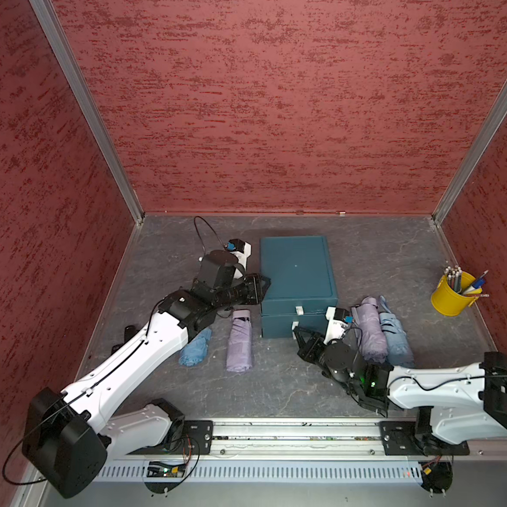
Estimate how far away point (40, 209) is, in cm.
74.9
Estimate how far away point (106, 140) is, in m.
0.99
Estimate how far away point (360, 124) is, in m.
0.97
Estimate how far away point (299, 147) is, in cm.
103.3
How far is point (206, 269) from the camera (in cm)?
58.1
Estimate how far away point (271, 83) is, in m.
0.87
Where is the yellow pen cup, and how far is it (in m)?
(448, 301), 0.921 m
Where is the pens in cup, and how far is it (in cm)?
(454, 274), 85.5 cm
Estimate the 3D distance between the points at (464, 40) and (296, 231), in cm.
72.7
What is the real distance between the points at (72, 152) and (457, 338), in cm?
121.7
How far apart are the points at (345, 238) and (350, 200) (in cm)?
16.2
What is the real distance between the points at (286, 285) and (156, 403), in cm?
38.2
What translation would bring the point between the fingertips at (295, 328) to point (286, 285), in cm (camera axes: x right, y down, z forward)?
-2.5, -11.6, -3.6
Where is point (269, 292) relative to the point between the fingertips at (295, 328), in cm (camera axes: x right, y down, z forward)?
-6.6, -10.1, -4.9
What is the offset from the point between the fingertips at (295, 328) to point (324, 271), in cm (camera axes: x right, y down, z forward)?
7.4, -14.7, -0.4
